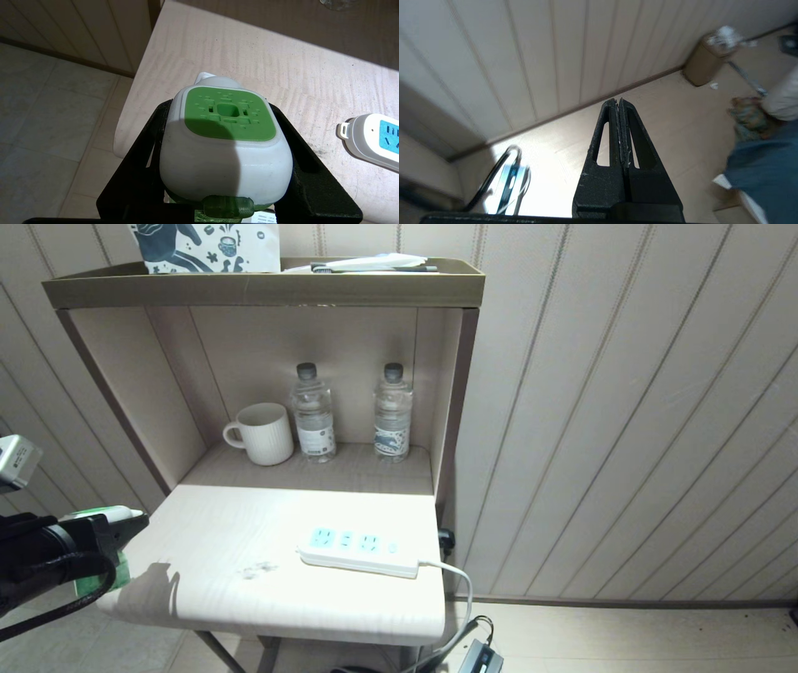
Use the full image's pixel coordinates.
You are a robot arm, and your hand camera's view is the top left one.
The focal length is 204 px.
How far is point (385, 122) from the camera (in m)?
0.23
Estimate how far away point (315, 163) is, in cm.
8.2
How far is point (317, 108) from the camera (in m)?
0.26
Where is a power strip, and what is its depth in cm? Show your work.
Location: (370, 140)
Endpoints: (363, 160), (380, 114)
Size in pixels = sqrt((380 - 363)^2 + (160 - 114)^2) = 49 px
Actual size ≈ 5.7 cm
Depth = focal length * actual size / size in pixels = 204 * 5.7 / 49 = 23.7 cm
